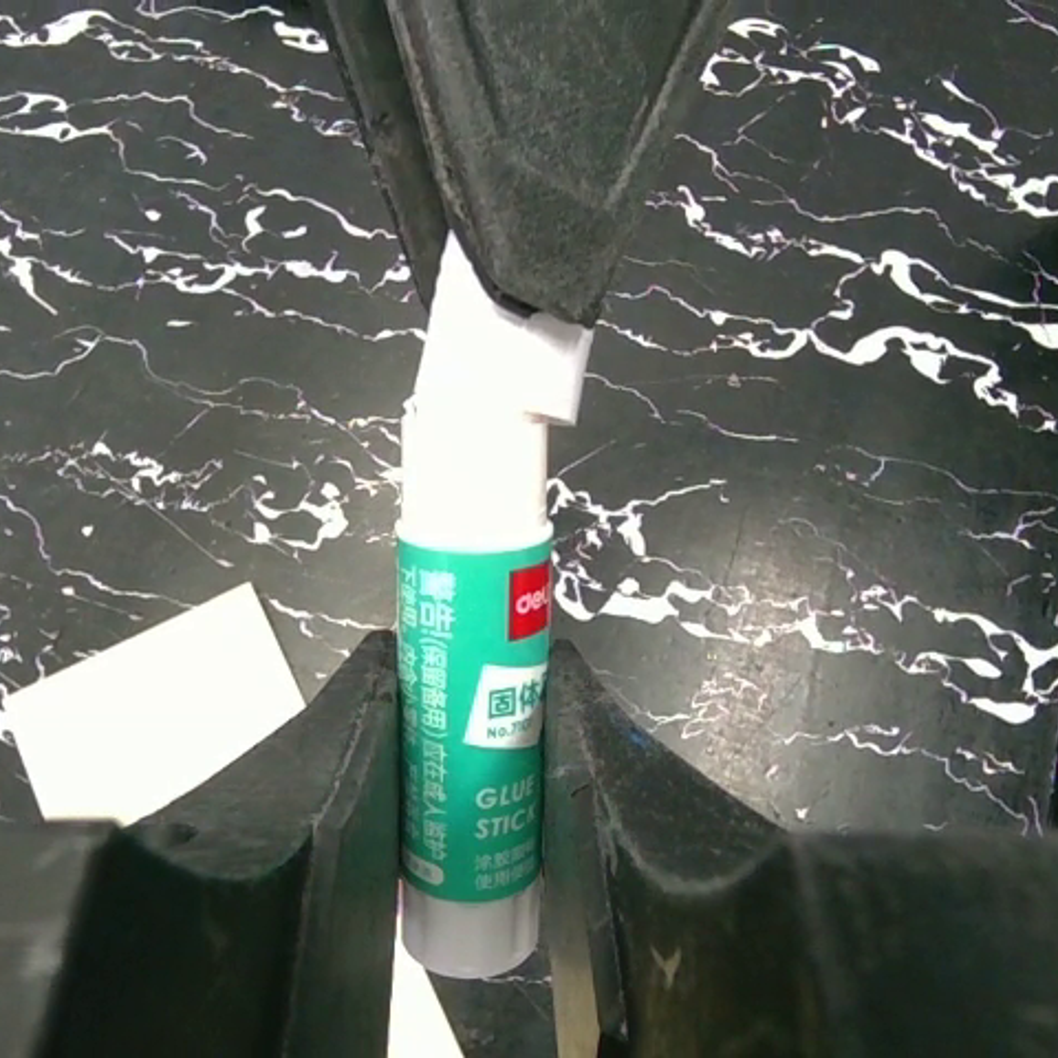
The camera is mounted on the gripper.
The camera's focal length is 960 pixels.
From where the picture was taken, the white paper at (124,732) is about 14.9 in away.
